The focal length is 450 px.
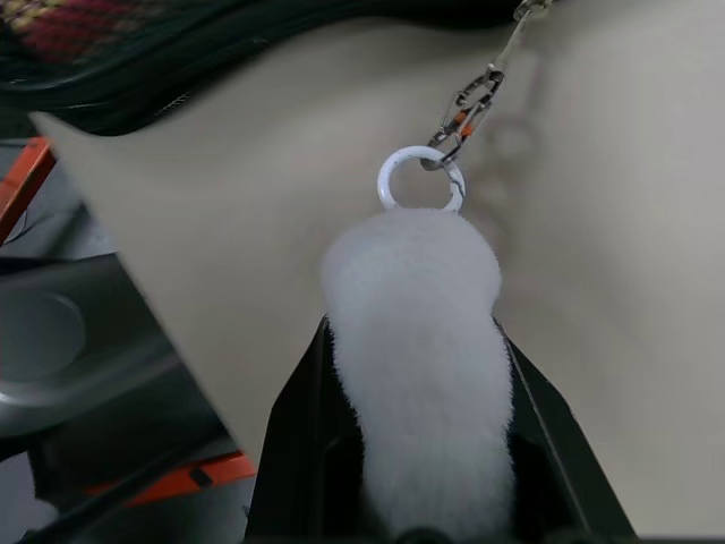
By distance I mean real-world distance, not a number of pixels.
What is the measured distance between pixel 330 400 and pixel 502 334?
0.100 ft

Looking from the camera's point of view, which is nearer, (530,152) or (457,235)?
(457,235)

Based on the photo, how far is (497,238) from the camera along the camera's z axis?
5.15 inches

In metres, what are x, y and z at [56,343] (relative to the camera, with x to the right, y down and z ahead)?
(-0.170, 0.041, 0.250)

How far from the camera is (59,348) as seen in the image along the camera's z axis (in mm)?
249

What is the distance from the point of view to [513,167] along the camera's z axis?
5.20 inches

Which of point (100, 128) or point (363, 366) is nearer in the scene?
point (363, 366)

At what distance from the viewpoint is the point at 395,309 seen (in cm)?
6.5

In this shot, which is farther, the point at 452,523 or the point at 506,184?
the point at 506,184

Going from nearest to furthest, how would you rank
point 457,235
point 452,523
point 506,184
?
point 452,523, point 457,235, point 506,184

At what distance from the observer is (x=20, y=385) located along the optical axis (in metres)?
0.247

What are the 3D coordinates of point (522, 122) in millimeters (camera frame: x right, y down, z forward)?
(49, -44, 132)

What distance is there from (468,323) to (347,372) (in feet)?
0.063

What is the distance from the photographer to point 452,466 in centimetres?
5.7

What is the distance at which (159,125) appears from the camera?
0.147 metres

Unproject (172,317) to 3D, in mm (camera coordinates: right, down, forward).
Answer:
(-63, 16, 152)

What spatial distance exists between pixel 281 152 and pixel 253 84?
0.080ft

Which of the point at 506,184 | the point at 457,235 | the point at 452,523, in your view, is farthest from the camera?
the point at 506,184

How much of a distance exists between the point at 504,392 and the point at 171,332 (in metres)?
0.123

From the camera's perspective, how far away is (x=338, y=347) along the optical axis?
6.9 cm

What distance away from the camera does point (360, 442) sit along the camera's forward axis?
60 millimetres

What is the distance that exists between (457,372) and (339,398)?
0.67 inches

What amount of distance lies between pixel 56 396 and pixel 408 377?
0.262 metres
